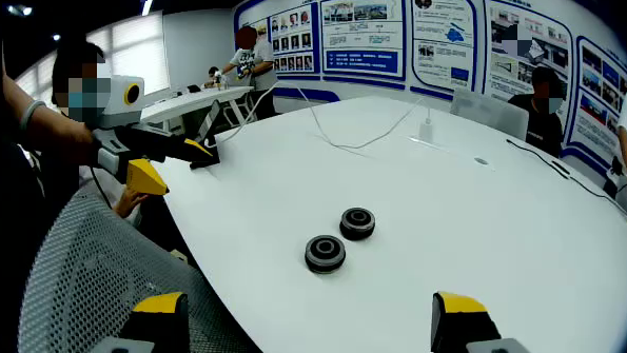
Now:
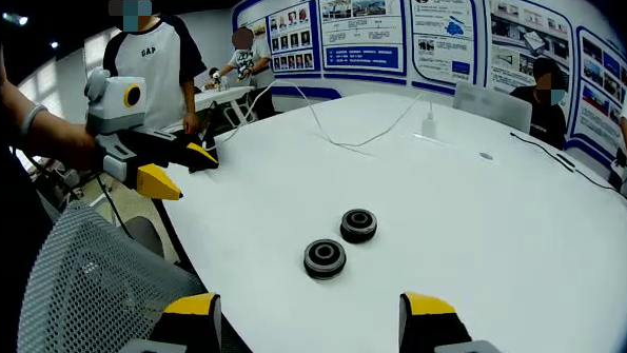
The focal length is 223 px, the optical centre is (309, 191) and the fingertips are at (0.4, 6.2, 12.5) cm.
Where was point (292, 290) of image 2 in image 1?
[293, 284]
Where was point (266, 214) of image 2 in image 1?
[266, 211]
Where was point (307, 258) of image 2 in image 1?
[308, 253]
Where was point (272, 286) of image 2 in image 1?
[274, 279]
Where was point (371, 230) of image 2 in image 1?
[370, 228]
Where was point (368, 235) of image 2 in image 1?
[367, 232]
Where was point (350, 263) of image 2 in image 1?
[350, 259]
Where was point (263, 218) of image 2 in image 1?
[264, 215]
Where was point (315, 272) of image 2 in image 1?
[316, 266]
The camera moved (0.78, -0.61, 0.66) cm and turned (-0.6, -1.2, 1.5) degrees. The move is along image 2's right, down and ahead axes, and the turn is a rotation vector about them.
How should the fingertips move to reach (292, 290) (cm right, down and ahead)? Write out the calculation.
Match in image 1: (293, 284)
Lens distortion: small
With the camera's turn undone = (293, 284) rotated by (0.6, 1.2, -1.5) degrees = (300, 281)
Shift in y = 281 − 290 = -9 px, too small to triangulate
Estimated depth ≈ 20.2 cm
Right of the camera ≈ -1.7 cm
Down from the camera ≈ 9.6 cm
From the fingertips = (right, down, depth) − fingertips = (-1.7, 9.6, 20.2) − (0.4, 6.2, 12.5) = (-2.1, 3.4, 7.7) cm
Would the fingertips close on that exact spot? no
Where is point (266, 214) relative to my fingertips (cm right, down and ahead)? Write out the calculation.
Match in image 1: (266, 211)
Lens distortion: small
With the camera's turn undone = (266, 211) rotated by (0.6, 1.2, -1.5) degrees = (271, 210)
Shift in x = 271 − 266 = 5 px, too small to triangulate
Estimated depth ≈ 30.4 cm
Right of the camera ≈ -6.1 cm
Down from the camera ≈ 3.1 cm
From the fingertips = (right, down, depth) − fingertips = (-6.1, 3.1, 30.4) − (0.4, 6.2, 12.5) = (-6.5, -3.1, 17.9) cm
Would the fingertips close on that exact spot? no
